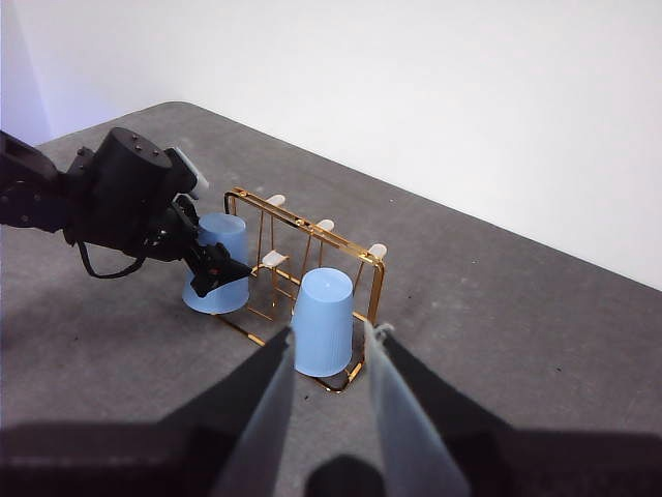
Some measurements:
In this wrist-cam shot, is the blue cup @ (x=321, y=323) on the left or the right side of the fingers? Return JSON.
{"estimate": "left"}
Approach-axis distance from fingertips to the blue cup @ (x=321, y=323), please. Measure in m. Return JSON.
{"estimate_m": 0.317}
